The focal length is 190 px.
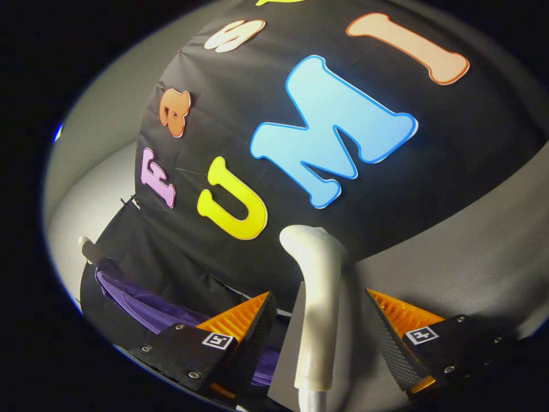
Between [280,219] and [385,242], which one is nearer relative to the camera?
[385,242]

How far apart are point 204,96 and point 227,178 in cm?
34.0

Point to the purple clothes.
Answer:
(138, 300)

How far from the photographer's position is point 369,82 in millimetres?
267

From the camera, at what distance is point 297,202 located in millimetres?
534

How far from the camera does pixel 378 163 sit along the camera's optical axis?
14.13 inches

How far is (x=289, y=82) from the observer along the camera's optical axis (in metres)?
0.350

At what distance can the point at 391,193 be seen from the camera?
377 millimetres

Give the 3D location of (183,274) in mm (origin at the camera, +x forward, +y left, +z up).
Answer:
(998, 592, -463)

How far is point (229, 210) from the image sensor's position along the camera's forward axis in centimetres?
68.5

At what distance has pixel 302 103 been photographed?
0.371 m

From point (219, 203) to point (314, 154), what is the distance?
16.46 inches

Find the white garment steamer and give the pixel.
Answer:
(317, 297)

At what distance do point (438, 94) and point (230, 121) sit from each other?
0.540 meters

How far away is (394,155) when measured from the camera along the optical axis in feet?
1.084

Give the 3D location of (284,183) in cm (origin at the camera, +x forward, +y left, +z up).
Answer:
(52.2, -2.7, 7.1)

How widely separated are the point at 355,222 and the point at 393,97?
37.4 centimetres

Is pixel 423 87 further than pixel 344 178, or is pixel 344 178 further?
pixel 344 178

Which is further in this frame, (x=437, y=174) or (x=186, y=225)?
(x=186, y=225)
